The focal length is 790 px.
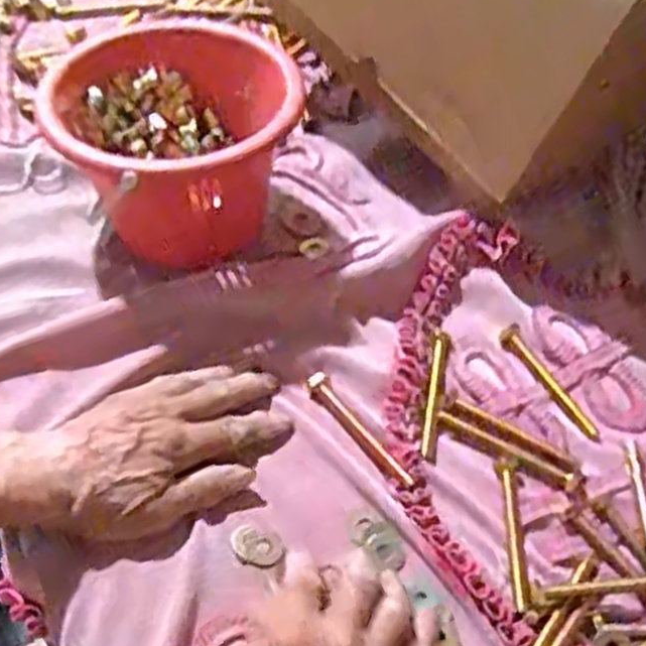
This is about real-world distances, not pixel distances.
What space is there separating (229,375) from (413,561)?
18.0 centimetres

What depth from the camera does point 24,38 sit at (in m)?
0.764

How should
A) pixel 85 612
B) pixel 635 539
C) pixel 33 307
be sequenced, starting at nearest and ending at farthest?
1. pixel 85 612
2. pixel 635 539
3. pixel 33 307

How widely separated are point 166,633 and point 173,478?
0.095 meters

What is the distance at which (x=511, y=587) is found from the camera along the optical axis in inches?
18.68

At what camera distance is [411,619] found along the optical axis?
17.05 inches

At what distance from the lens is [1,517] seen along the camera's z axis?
43.3 cm

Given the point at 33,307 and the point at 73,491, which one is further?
the point at 33,307

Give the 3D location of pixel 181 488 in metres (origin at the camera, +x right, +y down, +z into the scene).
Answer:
(-0.088, 0.104, 0.482)

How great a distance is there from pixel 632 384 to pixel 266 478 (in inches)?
11.15

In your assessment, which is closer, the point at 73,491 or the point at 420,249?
the point at 73,491

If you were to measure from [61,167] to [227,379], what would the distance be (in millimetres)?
243

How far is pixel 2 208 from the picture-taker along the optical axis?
640 millimetres

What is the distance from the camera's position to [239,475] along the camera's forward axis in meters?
0.495

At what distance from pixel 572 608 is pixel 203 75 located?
47.3cm

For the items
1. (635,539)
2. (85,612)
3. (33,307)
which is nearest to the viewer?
(85,612)

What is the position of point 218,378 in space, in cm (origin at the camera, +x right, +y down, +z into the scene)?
(-7.2, 4.0, 54.0)

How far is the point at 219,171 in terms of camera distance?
21.30 inches

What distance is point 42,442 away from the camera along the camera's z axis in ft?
1.528

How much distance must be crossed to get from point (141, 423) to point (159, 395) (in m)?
0.028

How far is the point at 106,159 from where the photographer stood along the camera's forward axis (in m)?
0.521

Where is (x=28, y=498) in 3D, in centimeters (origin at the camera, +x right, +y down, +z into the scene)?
(-16.7, 10.0, 43.5)

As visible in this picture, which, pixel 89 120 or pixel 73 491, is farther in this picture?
pixel 89 120
